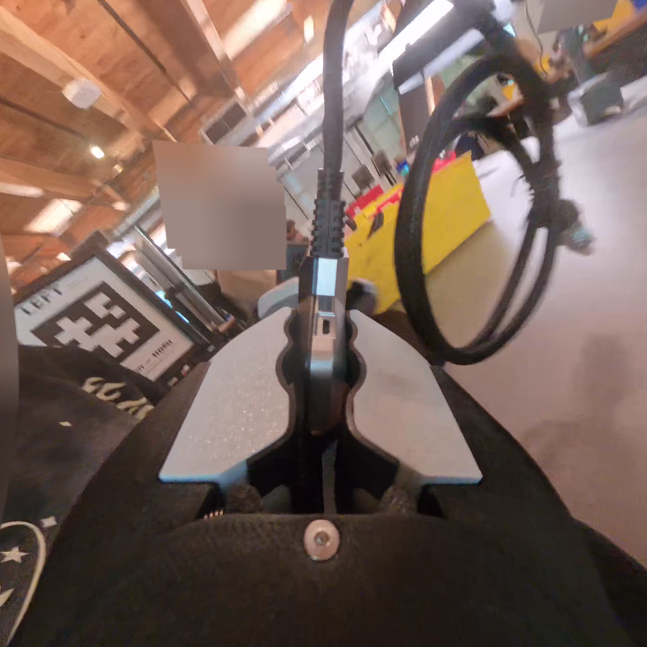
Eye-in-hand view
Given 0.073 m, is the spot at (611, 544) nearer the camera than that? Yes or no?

no

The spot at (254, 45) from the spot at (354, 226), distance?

4968 mm

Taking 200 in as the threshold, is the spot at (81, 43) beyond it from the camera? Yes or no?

no

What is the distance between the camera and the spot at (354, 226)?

959 mm

